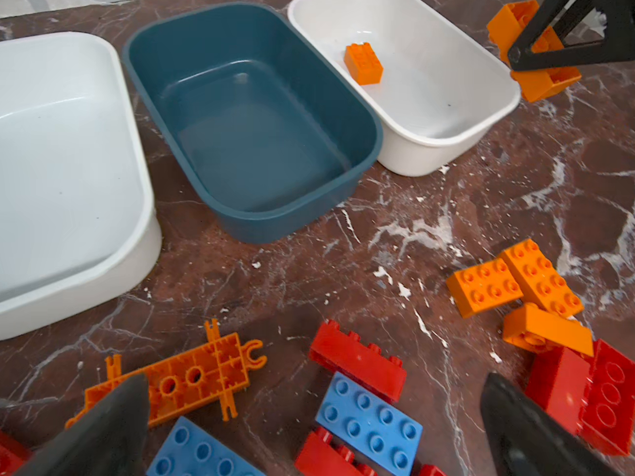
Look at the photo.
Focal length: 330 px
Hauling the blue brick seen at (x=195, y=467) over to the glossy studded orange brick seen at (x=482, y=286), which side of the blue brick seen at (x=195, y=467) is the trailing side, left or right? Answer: left
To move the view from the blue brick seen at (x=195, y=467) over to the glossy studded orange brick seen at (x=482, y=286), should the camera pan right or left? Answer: right
